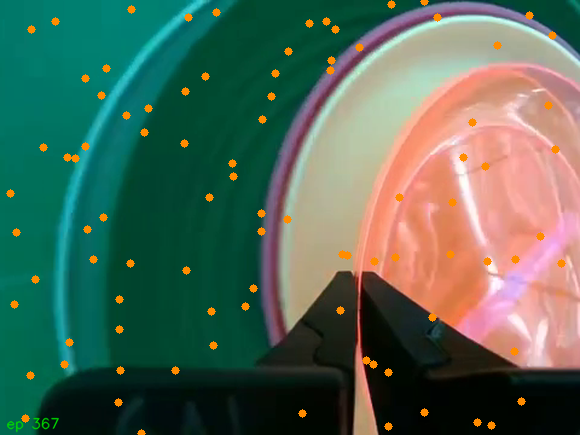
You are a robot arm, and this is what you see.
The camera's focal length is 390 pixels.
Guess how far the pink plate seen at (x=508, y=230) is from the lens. 15.5 centimeters
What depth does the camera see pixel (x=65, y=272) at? 13.9 centimeters
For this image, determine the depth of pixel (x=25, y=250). 13.7 centimeters
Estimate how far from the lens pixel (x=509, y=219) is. 15.5 centimeters
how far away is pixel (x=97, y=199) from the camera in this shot 13.8 centimeters
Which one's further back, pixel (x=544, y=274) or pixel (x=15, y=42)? Pixel (x=544, y=274)
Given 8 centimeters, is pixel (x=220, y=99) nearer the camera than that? No
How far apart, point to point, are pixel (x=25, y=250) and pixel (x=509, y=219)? 18.0 centimeters
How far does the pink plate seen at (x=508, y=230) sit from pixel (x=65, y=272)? 16.8 centimeters
